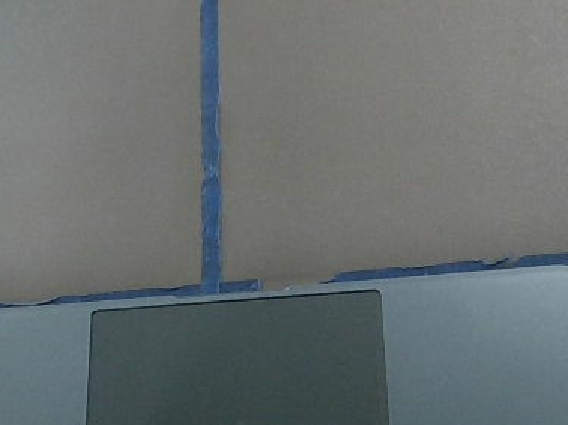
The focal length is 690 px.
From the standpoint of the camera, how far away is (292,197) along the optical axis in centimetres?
33.2

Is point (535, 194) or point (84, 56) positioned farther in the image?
point (84, 56)

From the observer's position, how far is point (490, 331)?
282 mm

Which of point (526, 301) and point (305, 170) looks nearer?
point (526, 301)

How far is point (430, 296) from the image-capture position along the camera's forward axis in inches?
11.51

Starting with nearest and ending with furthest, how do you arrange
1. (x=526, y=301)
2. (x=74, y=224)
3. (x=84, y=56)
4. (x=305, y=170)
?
(x=526, y=301)
(x=305, y=170)
(x=74, y=224)
(x=84, y=56)

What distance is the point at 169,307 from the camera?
32.1 cm

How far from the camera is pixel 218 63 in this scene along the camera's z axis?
36.6cm

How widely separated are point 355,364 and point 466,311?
52mm

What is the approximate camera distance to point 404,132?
0.328m

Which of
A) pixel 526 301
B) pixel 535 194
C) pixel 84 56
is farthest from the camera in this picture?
pixel 84 56

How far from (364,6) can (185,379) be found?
20.2 cm

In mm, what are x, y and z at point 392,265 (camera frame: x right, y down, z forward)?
(49, 24, 309)

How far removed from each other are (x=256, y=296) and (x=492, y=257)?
106mm

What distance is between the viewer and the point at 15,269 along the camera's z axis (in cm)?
35.7

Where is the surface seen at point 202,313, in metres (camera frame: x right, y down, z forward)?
(-0.037, 0.046, 0.317)

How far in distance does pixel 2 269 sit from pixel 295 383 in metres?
0.168

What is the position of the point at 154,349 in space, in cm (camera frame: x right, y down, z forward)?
(-5.9, 6.3, 31.7)

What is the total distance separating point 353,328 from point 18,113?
0.223 metres

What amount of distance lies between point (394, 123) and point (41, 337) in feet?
0.644

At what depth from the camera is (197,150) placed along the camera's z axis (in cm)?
35.3

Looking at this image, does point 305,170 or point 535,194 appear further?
point 305,170

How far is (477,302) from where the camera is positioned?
28.7cm
